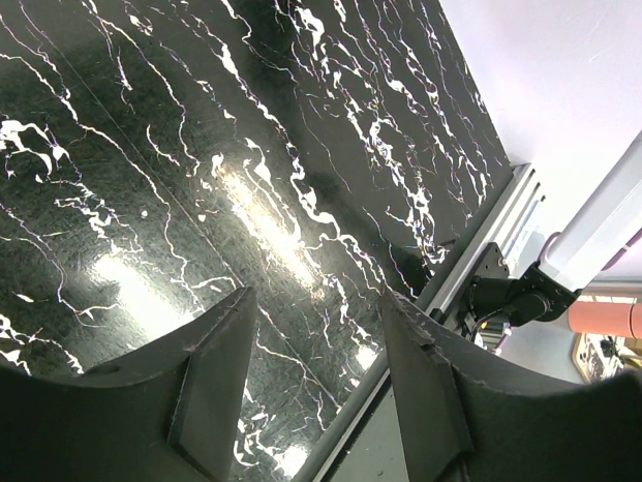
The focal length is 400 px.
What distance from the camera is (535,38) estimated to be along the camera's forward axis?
0.602 meters

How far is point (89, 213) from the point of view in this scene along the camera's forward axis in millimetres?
308

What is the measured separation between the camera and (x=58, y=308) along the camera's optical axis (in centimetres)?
29.2

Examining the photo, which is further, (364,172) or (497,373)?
(364,172)

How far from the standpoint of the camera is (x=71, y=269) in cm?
29.8

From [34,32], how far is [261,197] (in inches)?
8.38

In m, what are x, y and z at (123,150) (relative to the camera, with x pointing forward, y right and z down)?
(0.326, -0.160, -0.073)

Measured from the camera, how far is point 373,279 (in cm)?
48.5

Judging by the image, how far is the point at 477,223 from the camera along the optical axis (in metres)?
0.627

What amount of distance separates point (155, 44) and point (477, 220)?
1.630 ft

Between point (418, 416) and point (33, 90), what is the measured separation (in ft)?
1.110

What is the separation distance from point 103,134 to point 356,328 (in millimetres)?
316

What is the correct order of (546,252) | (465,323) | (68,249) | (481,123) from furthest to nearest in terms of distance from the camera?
(481,123) > (465,323) > (546,252) > (68,249)

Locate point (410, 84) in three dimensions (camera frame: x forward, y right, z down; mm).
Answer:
(551, 123, -214)

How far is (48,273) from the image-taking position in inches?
11.39

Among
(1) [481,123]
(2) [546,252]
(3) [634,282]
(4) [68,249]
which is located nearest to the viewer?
(4) [68,249]

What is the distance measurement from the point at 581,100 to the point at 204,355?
73.1cm

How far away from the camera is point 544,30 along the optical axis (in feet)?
1.929

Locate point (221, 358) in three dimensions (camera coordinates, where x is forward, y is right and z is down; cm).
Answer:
(10.1, -2.5, 3.0)

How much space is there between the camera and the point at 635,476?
36 mm

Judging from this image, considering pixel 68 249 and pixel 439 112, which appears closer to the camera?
pixel 68 249

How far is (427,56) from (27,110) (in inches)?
19.47

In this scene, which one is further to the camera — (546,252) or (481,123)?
(481,123)
